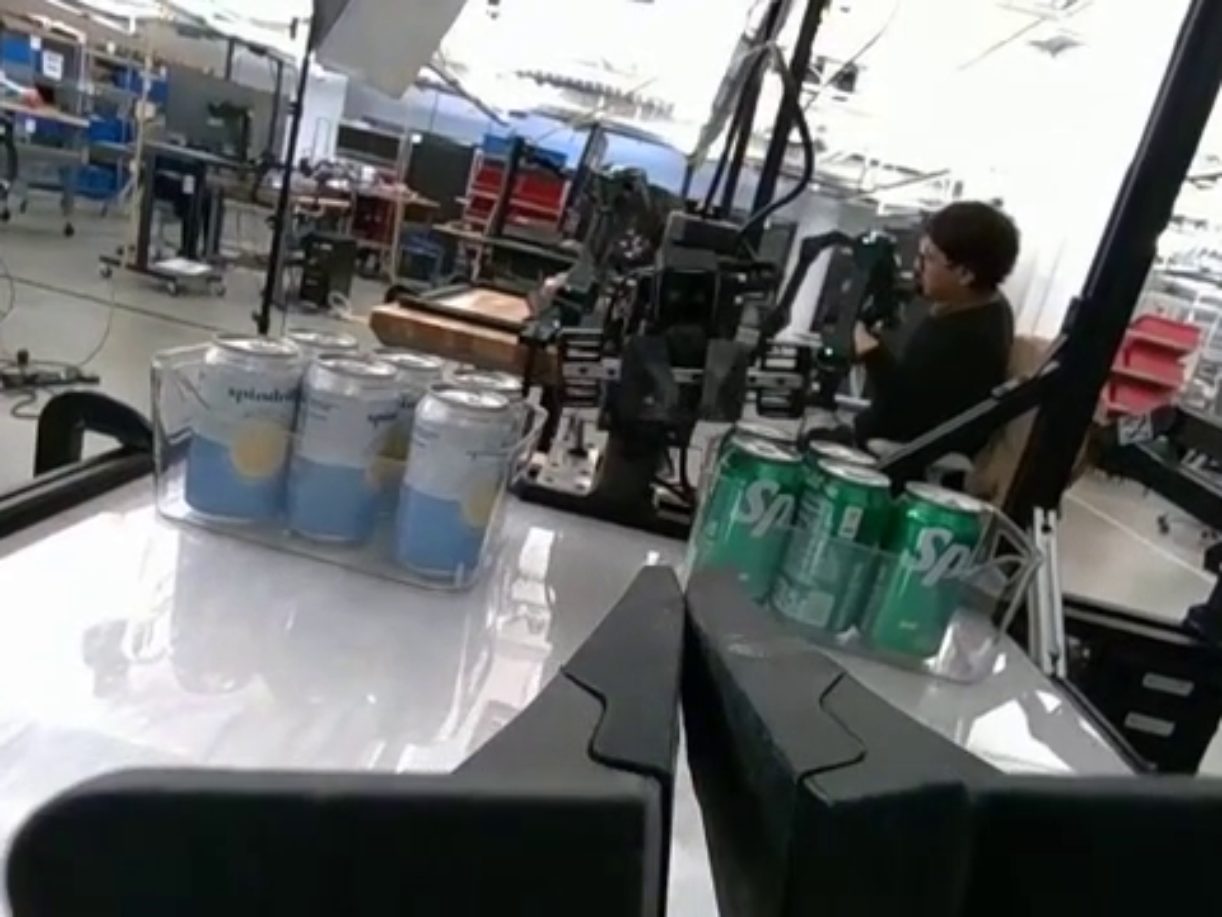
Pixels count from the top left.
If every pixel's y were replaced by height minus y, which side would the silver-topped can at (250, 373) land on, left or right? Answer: left
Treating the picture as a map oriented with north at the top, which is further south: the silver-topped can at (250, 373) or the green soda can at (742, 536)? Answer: the green soda can
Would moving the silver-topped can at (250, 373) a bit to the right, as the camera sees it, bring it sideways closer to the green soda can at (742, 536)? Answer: yes
